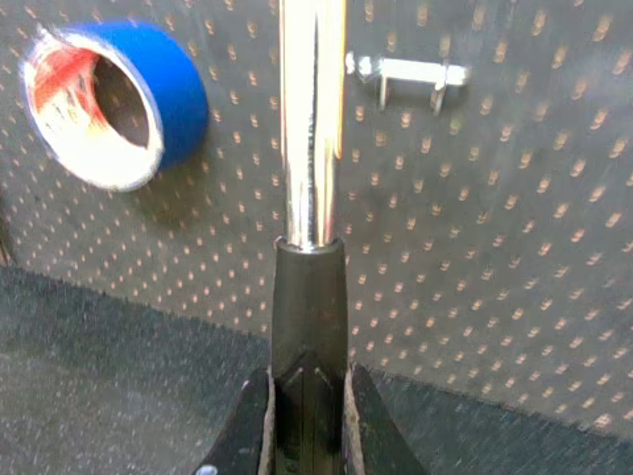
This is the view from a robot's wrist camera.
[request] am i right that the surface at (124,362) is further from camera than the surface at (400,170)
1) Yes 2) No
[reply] 1
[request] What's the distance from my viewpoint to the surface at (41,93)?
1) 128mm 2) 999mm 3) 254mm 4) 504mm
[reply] 3
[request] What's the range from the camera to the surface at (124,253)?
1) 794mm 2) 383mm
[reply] 2
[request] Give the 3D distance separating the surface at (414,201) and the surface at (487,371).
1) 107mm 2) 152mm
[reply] 2
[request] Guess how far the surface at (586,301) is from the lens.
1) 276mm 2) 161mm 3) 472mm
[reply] 1
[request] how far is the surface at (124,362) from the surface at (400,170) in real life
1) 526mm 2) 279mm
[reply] 2
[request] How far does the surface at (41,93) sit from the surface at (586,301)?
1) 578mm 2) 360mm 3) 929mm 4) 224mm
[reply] 2
